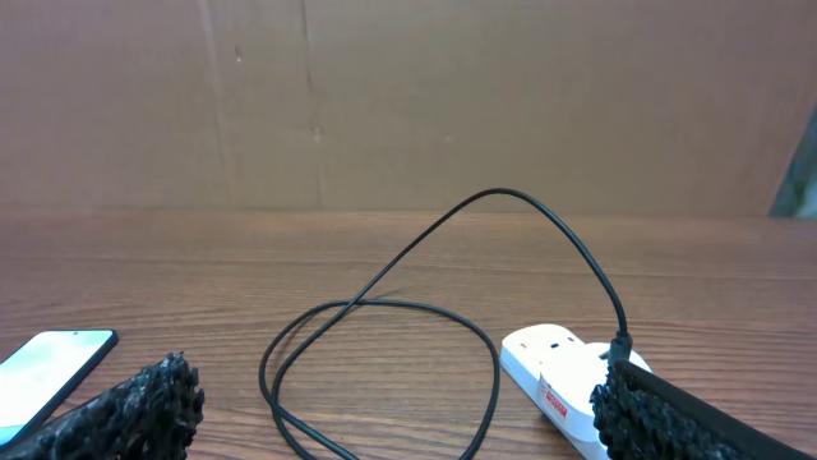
Operator question: is the phone seen at (49, 364) to the gripper's left in this view?
=> yes
Operator question: is the white adapter seen at (554, 364) to the gripper's left in this view?
=> no
what's the forward distance to the white adapter seen at (554, 364) from the fingertips along the gripper's pointing direction
No need to be exact.
=> Roughly 6 inches ahead of the tips.
Along the gripper's pointing direction, how far is the fingertip plane from the phone seen at (49, 364)? No need to be exact.
=> Approximately 7 inches.
